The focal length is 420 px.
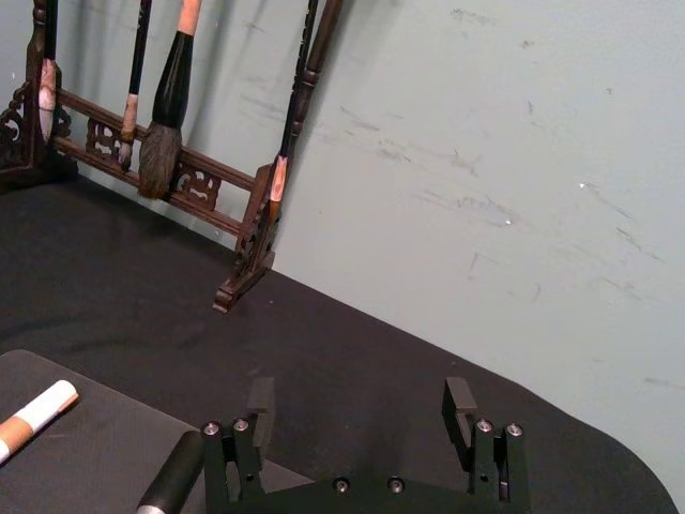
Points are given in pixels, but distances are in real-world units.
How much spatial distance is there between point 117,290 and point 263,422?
0.25m

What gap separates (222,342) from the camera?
33.3 centimetres

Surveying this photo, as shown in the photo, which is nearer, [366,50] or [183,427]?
[183,427]

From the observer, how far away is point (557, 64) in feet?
1.03

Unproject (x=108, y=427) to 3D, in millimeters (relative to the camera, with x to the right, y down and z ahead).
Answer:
(-134, 99, 242)

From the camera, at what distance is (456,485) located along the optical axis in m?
0.29

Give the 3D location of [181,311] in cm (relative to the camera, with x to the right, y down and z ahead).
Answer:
(-13.1, 4.5, 34.8)

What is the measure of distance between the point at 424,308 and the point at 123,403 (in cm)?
27.0

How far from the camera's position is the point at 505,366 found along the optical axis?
41.0 cm

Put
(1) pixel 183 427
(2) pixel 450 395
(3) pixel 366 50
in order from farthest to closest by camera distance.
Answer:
(3) pixel 366 50 > (1) pixel 183 427 > (2) pixel 450 395

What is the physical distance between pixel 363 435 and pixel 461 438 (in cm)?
17.6

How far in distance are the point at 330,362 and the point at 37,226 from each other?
0.29m

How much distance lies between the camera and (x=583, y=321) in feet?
1.23

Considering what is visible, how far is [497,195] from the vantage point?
35.9 cm

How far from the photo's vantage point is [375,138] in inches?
14.68

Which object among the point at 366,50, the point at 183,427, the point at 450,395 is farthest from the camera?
the point at 366,50

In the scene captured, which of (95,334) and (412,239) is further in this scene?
(412,239)

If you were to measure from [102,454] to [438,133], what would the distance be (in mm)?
327

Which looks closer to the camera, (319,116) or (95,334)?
(95,334)

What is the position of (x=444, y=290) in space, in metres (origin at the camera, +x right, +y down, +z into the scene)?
(0.100, 0.032, 0.402)

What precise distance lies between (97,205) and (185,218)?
3.49 inches

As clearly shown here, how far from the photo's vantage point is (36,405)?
231 mm

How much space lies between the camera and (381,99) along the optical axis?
0.36 metres
